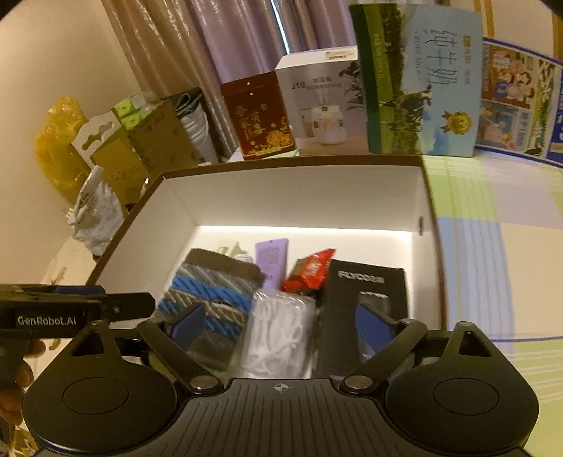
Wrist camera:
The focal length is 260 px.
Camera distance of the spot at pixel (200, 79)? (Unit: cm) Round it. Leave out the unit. 120
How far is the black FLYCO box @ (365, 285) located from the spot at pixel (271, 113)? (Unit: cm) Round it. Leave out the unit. 35
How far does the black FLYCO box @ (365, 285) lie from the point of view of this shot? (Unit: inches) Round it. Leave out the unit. 9
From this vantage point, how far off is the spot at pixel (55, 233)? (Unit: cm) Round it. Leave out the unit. 108
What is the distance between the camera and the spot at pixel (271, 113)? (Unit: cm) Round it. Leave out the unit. 43
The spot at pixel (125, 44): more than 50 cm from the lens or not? yes
